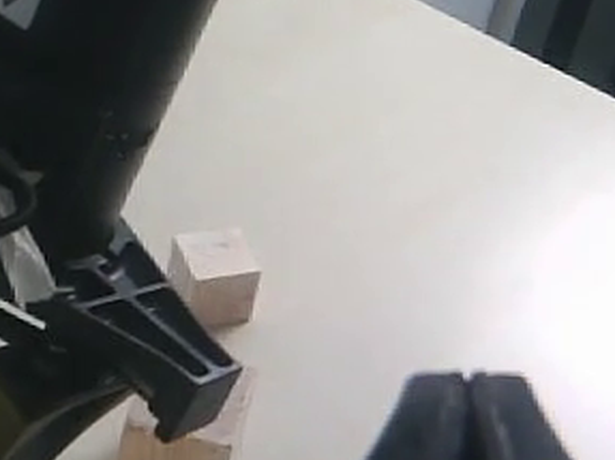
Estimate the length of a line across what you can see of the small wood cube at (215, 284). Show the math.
True span ≈ 5.4 cm
Edges: (211, 231), (220, 327)
Span in the image = √((220 − 211)² + (327 − 231)²) = 96 px
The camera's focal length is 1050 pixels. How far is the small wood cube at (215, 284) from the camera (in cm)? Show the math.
Depth = focal length × true span / span in the image = 1050 × 5.4 / 96 = 59.1 cm
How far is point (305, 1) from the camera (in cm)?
96.3
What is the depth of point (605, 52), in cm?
258.5
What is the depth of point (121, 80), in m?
0.287
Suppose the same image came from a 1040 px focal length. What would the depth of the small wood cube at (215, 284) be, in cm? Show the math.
Depth = focal length × true span / span in the image = 1040 × 5.4 / 96 = 58.5 cm
